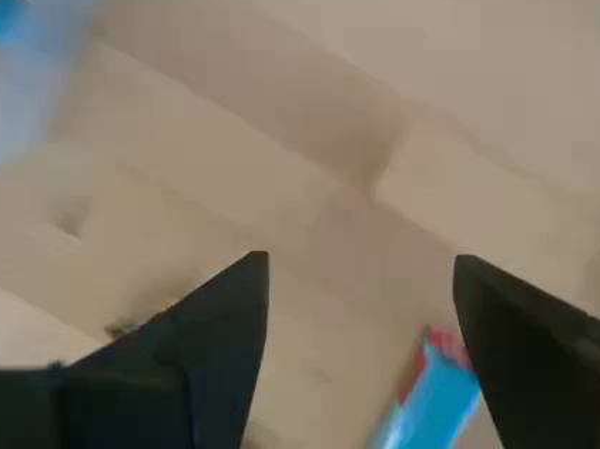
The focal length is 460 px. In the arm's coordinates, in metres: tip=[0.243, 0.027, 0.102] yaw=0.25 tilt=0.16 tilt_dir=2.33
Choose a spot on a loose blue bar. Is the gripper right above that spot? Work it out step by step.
Loose blue bar: at (435, 392)
Spot straight below the gripper: (360, 177)
Offset right in the picture ≈ 0.040 m
Offset up in the picture ≈ -0.107 m
Picture right, in the arm's axes = (cos(yaw), sin(yaw)) = (cos(0.25), sin(0.25)) = (0.969, 0.247)
Picture up, in the arm's axes = (-sin(yaw), cos(yaw)) = (-0.247, 0.969)
Move = offset right × picture right + offset up × picture up = 0.040 × (0.969, 0.247) + (-0.107) × (-0.247, 0.969) = (0.065, -0.094) m
New position = tip + move = (0.243, 0.027) + (0.065, -0.094) = (0.308, -0.067) m
Distance to move = √(0.065² + (-0.094)²) = 0.114 m
Lined up (within 0.02 m)? 0.114 ≥ 0.02, so no
